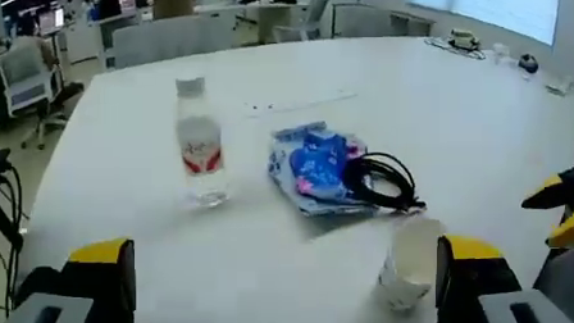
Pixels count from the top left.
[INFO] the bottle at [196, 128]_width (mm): 47
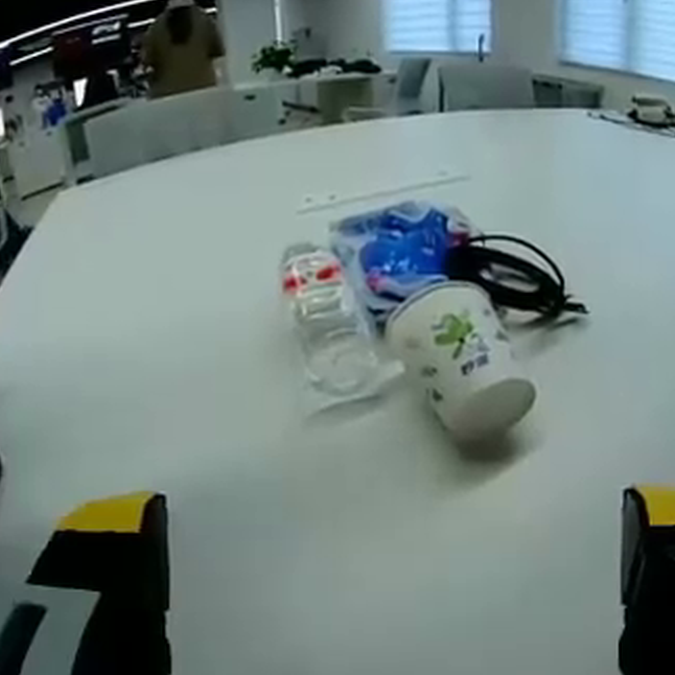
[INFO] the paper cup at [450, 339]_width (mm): 56
